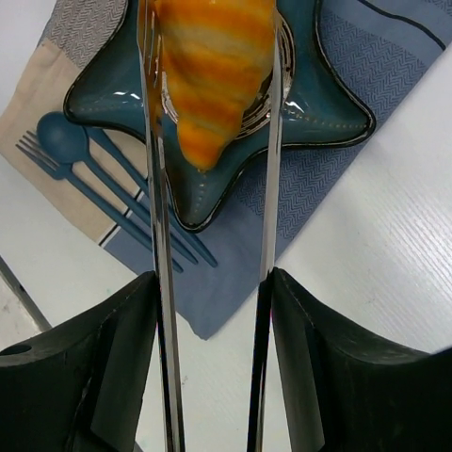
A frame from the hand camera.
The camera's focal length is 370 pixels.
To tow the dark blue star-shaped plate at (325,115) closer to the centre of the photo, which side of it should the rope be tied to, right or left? left
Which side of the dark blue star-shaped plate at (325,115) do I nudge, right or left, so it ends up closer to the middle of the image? right
